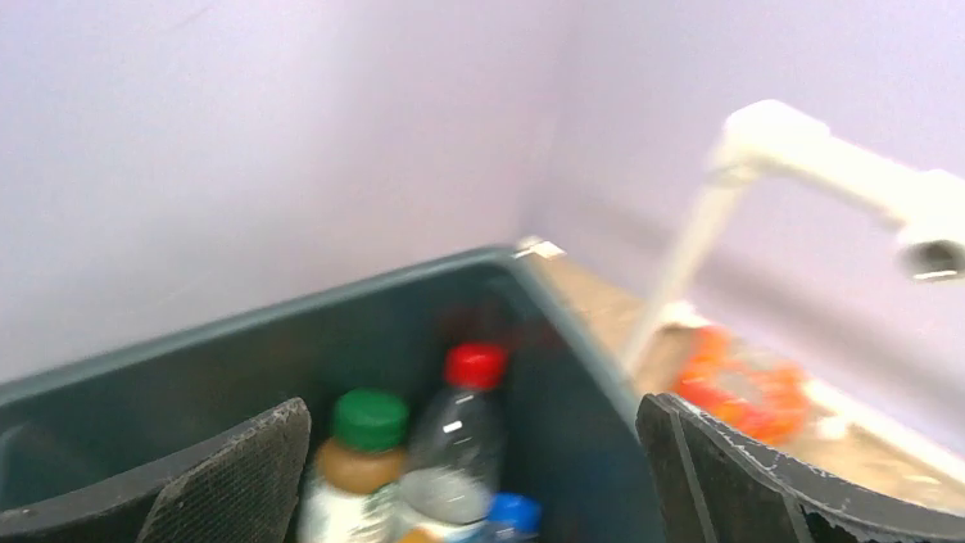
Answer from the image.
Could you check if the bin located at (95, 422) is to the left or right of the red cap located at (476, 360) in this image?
left

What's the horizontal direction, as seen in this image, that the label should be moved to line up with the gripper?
right

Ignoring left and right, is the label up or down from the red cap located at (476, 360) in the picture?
down

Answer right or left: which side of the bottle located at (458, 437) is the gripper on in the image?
right

